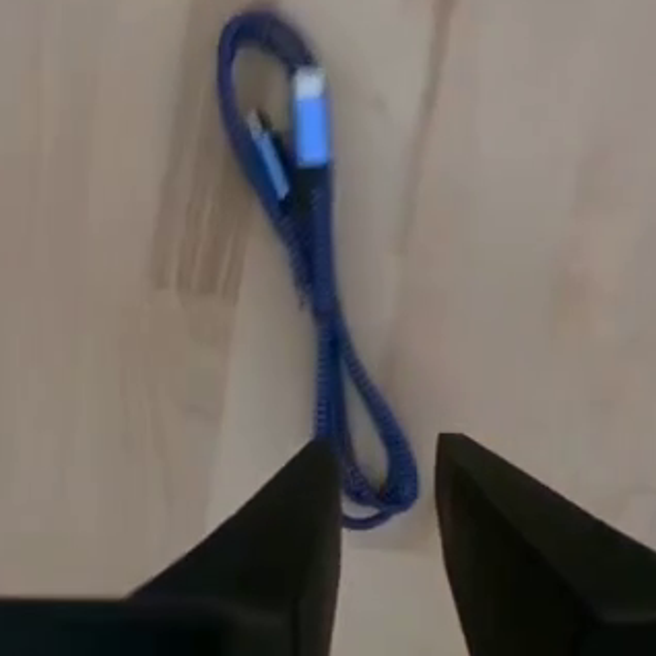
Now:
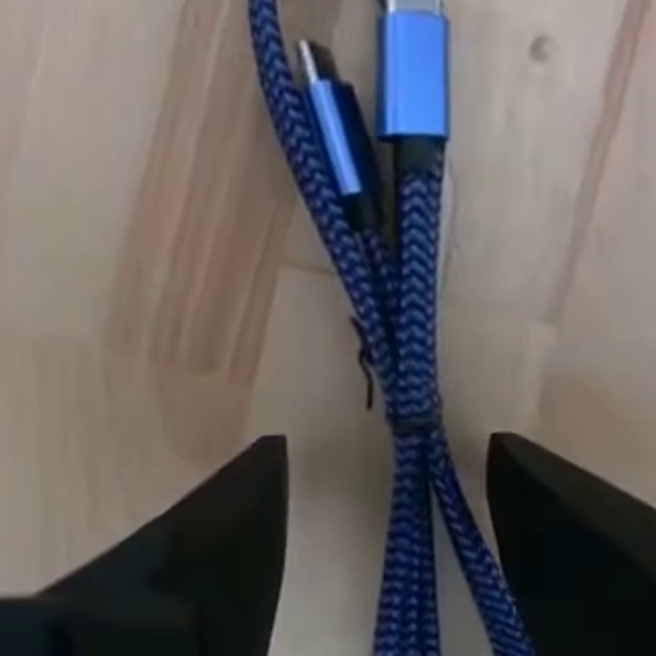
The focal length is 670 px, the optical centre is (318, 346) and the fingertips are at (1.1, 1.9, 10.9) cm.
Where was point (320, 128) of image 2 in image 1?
[263, 163]
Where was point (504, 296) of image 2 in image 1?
[371, 238]
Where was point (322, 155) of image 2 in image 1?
[265, 177]
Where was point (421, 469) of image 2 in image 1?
[332, 338]
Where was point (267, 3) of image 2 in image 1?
[229, 87]
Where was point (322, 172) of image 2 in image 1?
[266, 185]
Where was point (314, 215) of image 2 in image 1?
[264, 205]
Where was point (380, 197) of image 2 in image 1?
[300, 196]
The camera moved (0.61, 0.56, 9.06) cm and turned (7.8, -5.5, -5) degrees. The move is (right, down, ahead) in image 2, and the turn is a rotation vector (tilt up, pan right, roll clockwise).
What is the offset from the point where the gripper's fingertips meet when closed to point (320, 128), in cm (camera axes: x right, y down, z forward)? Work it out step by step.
Match in image 1: (263, 163)
Lens distortion: small
Corrected for the turn = (263, 163) rotated by (-7.8, 5.5, 5) degrees = (340, 257)
Disparity in y = 257 - 128 = 129 px
Pixels from centre = 257 - 346 = -89 px
Depth = (focal length * move down - pixels from centre * move ahead) / disparity = (670 * 0.56 - (-89) * 9.06) / 129 = (375.2 - (-806.34)) / 129 = 1181.54 / 129 = 9.2 cm
Right of the camera = (x - centre x) * depth / focal length = (320 - 318) * 9.2 / 670 = 0.0 cm
Down from the camera = (y - centre y) * depth / focal length = (128 - 346) * 9.2 / 670 = -3.0 cm
From the fingertips = (right, down, depth) - fingertips = (0.0, -3.0, 9.2) - (1.1, 1.9, 10.9) = (-1.1, -4.9, -1.7) cm
Between the fingers? no
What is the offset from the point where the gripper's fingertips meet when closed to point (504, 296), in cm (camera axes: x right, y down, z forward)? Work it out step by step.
Match in image 1: (371, 238)
Lens distortion: small
Corrected for the turn = (371, 238) rotated by (-7.8, 5.5, 5) degrees = (441, 337)
Disparity in x = 441 - 504 = -63 px
Pixels from centre = 441 - 318 = 123 px
Depth = (focal length * move right - pixels from centre * move ahead) / disparity = (670 * 0.61 - 123 * 9.06) / (-63) = (408.7 - 1114.38) / (-63) = -705.68 / (-63) = 11.2 cm
Right of the camera = (x - centre x) * depth / focal length = (504 - 318) * 11.2 / 670 = 3.1 cm
Down from the camera = (y - centre y) * depth / focal length = (296 - 346) * 11.2 / 670 = -0.8 cm
From the fingertips = (right, down, depth) - fingertips = (3.1, -0.8, 11.2) - (1.1, 1.9, 10.9) = (2.0, -2.7, 0.3) cm
Between the fingers? no
